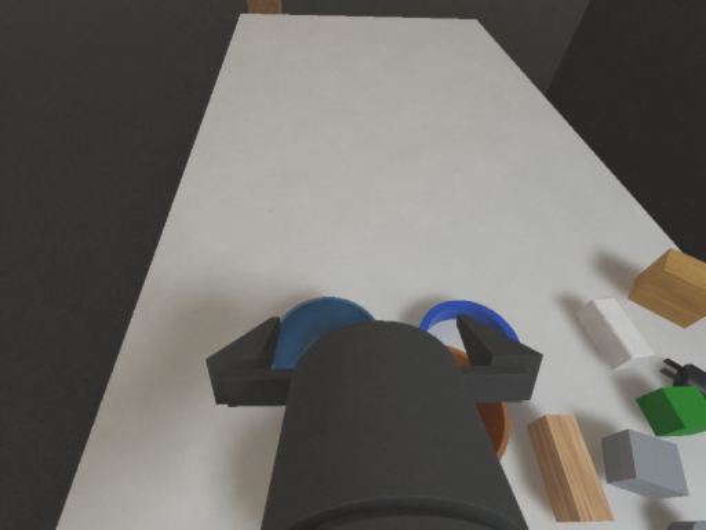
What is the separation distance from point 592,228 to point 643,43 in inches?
26.34

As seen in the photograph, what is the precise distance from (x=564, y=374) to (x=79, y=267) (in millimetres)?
1528

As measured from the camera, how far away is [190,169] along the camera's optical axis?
0.47 metres

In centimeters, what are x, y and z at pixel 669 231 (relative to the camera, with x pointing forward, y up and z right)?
(73.1, 7.2, 67.8)

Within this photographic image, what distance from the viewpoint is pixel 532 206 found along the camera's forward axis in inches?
17.92

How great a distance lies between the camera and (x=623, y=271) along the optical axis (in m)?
0.39

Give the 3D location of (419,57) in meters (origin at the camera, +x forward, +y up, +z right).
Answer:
(0.746, 0.453, 0.146)

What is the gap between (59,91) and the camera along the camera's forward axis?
2031mm

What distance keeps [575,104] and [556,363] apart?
0.98 m

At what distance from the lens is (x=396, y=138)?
0.54m

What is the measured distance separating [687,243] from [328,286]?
0.79 m

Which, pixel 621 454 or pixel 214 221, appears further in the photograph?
pixel 214 221

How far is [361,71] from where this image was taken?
690 mm

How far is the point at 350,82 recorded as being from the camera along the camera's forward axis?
65.7 cm

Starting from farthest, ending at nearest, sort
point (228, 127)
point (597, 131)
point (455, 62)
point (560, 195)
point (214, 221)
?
1. point (597, 131)
2. point (455, 62)
3. point (228, 127)
4. point (560, 195)
5. point (214, 221)

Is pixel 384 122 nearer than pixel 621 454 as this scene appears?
No

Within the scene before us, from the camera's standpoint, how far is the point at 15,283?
1.20m

